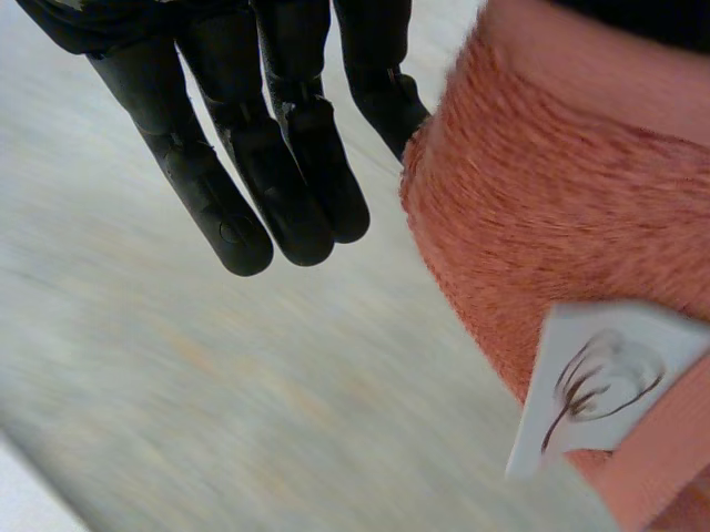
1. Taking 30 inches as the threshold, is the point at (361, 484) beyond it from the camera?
No.
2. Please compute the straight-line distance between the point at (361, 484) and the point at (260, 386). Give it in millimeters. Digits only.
162
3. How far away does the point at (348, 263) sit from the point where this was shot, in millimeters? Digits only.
541
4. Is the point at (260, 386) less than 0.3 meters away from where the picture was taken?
No.
